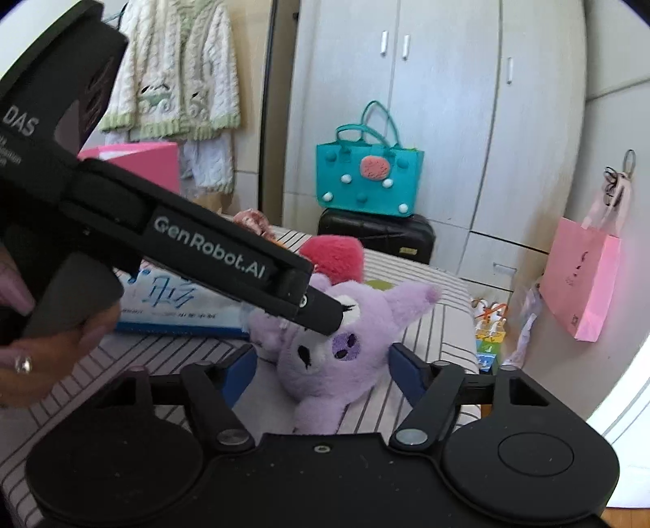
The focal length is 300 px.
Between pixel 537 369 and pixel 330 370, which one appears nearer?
pixel 330 370

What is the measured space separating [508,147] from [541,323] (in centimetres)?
60.8

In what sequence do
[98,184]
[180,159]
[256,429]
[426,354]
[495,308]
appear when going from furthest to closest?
[180,159], [495,308], [426,354], [256,429], [98,184]

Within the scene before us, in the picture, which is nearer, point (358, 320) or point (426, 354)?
point (358, 320)

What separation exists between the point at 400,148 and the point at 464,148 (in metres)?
0.217

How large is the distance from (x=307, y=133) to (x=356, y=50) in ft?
1.183

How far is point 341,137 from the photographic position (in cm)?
95.2

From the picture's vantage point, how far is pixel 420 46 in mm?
730

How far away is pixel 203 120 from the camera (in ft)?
3.238

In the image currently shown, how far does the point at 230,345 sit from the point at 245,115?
1.227 metres

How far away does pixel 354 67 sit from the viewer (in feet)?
2.740

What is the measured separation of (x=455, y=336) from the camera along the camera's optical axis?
235 mm

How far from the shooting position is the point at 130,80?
2.165 feet

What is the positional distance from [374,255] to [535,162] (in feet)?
2.861

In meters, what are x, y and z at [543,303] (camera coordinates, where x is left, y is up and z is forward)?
(-0.762, -0.071, 0.833)

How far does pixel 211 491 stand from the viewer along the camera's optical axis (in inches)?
1.58

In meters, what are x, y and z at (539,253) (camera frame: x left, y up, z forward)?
(-0.811, 0.108, 0.910)

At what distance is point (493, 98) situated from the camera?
735 mm

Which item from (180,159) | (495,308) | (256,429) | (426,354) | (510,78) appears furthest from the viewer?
(180,159)

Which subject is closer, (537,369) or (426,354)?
(426,354)

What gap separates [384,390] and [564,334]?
0.831 meters

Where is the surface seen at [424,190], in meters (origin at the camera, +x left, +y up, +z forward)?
(-0.354, 0.314, 0.967)

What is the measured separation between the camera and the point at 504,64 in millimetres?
660
